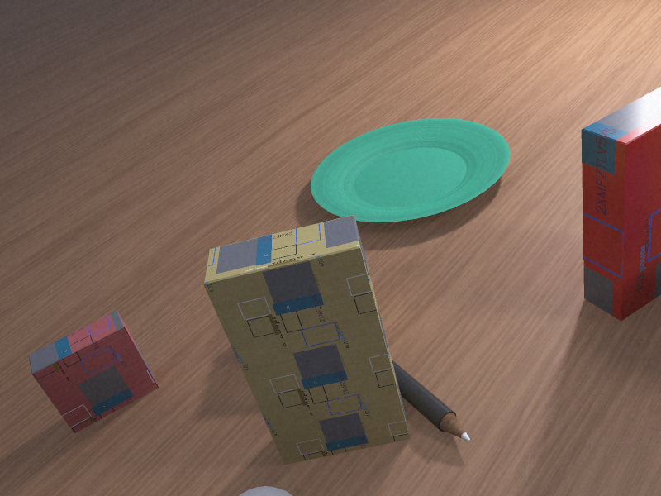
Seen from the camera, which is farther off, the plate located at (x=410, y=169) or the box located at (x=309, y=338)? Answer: The plate.
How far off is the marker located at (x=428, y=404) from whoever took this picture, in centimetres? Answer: 45.8 centimetres.
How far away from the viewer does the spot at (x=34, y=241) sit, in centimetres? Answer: 84.5 centimetres.
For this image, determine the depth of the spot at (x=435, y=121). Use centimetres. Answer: 81.1 centimetres.
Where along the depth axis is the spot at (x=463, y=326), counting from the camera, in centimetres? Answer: 53.4 centimetres.
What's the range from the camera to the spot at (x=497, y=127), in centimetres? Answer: 79.6 centimetres.
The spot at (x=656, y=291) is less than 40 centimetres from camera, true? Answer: No.
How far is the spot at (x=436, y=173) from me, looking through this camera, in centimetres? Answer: 73.5 centimetres.
